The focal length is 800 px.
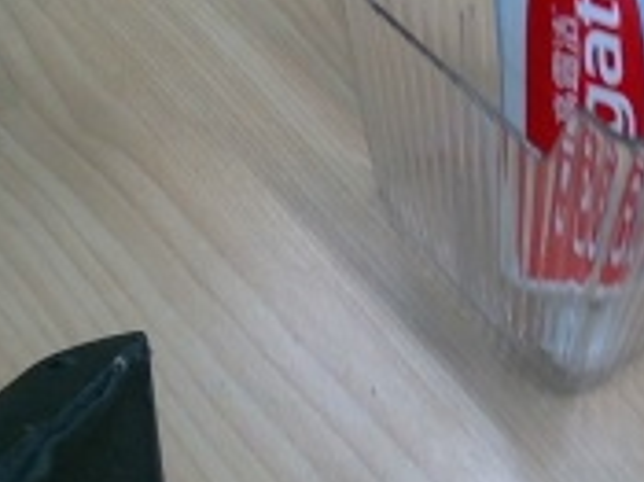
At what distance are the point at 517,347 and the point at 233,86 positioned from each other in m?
0.152

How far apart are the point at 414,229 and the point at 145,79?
0.429 feet

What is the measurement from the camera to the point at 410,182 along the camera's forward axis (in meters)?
0.229

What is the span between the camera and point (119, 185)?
0.290 meters

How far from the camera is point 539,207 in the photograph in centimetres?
16.8

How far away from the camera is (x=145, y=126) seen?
305mm

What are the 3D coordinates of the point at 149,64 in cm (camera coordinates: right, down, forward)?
(-6.4, -6.7, 32.6)

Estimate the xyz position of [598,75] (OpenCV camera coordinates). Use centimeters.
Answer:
(6.4, -3.8, 18.1)

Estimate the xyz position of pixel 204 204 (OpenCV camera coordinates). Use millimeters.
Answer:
(-38, -12, 279)

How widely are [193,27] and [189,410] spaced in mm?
168

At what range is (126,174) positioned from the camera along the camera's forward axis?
0.292m

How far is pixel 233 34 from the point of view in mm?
329

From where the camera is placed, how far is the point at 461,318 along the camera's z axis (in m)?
0.236

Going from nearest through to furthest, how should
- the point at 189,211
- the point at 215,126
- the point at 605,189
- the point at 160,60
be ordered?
the point at 605,189, the point at 189,211, the point at 215,126, the point at 160,60

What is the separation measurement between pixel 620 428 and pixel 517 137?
0.311ft

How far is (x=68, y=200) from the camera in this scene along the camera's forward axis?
28.9 centimetres

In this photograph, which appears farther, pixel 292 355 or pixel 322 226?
pixel 322 226

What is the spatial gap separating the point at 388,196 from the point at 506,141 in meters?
0.092

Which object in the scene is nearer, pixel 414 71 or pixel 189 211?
pixel 414 71

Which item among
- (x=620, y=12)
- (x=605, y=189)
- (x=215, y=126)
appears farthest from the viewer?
(x=215, y=126)

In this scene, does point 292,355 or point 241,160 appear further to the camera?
point 241,160

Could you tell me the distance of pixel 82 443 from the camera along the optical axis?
2.99 inches

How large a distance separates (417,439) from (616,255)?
8.4 centimetres
